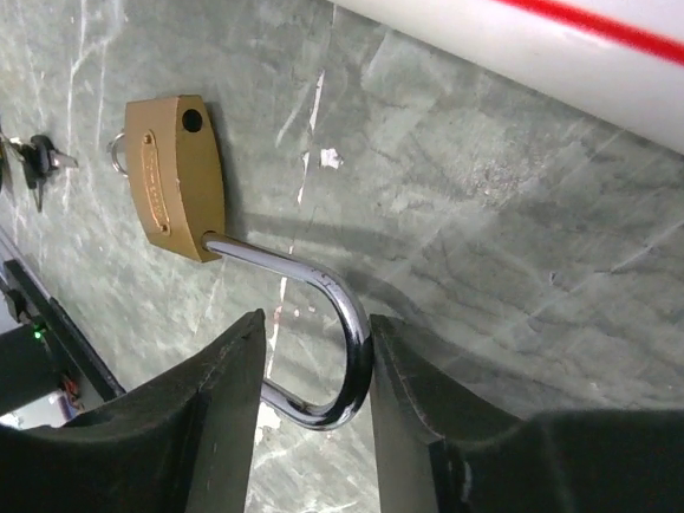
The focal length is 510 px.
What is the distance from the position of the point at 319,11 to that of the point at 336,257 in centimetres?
6.8

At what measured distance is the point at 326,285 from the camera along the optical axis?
140 millimetres

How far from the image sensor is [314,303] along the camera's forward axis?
0.17m

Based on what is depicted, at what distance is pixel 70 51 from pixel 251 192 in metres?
0.14

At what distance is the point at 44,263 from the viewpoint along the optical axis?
0.40 metres

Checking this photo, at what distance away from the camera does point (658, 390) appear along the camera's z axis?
0.10 m

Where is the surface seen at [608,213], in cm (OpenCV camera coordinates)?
(5.1, -0.8, 9.8)

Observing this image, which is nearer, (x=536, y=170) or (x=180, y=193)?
(x=536, y=170)

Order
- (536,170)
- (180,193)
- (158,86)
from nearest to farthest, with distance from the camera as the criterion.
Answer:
(536,170) → (180,193) → (158,86)

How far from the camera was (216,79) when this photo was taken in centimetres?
16.8

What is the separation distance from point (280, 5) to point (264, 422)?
16.6 centimetres

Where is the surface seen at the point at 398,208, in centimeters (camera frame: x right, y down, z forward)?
(1.5, -1.2, 13.3)

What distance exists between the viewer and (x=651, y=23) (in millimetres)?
62

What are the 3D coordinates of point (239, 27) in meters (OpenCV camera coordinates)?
(-0.031, -0.068, 0.152)

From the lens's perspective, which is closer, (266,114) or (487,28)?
(487,28)

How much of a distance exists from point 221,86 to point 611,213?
124 millimetres

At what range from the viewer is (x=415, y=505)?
2.51 inches

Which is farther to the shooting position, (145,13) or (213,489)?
(145,13)

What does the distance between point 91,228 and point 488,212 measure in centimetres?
25.8

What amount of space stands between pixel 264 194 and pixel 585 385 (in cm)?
11.0

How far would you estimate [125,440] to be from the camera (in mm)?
54

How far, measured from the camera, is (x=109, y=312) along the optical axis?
32.8 centimetres

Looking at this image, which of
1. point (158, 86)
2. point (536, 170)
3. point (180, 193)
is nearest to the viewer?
point (536, 170)
